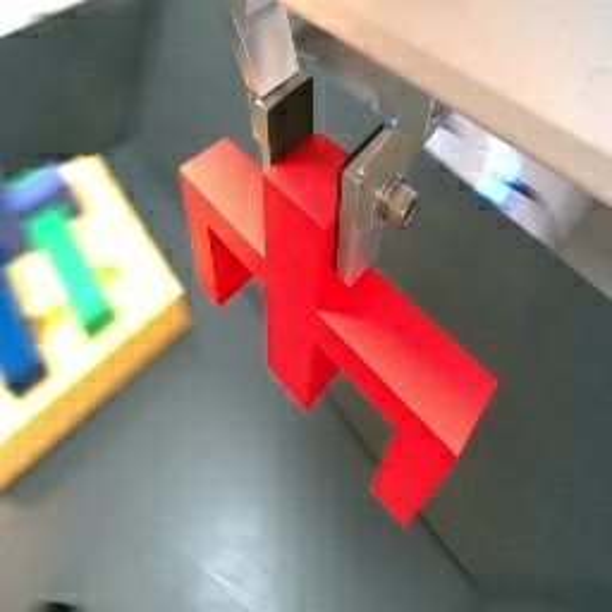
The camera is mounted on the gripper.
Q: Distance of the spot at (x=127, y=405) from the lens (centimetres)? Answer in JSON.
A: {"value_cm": 40.8}
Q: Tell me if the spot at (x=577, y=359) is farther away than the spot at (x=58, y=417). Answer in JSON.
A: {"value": false}
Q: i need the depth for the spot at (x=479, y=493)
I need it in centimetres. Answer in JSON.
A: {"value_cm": 32.5}
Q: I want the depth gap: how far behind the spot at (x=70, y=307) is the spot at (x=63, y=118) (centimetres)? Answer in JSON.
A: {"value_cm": 15.4}
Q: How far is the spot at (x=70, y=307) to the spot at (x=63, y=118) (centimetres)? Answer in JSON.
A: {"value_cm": 27.4}
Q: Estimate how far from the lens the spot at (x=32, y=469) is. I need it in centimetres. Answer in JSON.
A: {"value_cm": 37.7}
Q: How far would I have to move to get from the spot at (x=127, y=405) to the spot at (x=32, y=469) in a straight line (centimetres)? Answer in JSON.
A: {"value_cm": 10.0}
